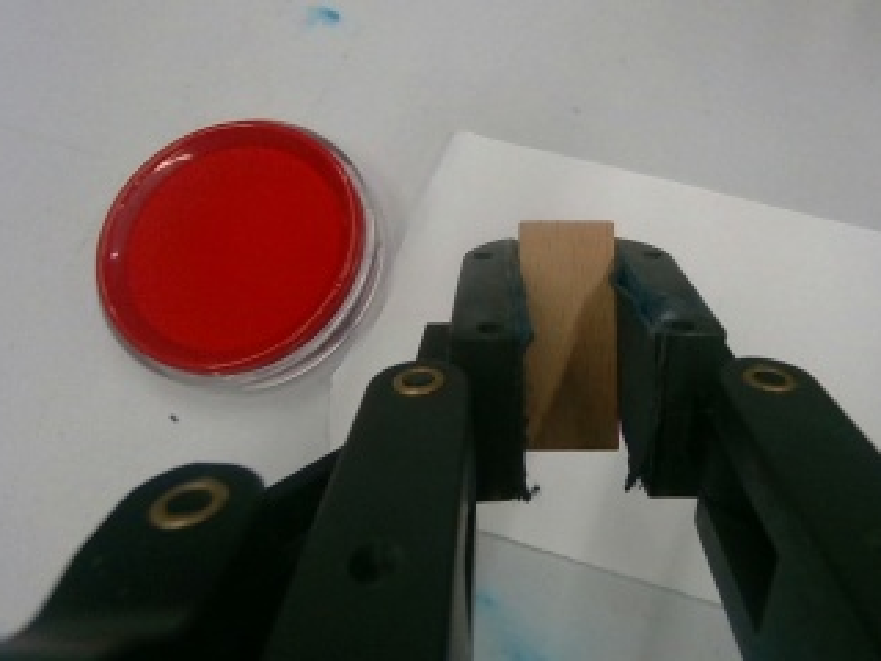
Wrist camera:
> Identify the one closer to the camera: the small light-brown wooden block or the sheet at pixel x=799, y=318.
The small light-brown wooden block.
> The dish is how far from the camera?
Approximately 16.6 cm.
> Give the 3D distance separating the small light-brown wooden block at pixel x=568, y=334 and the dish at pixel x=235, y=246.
Approximately 11.3 cm.
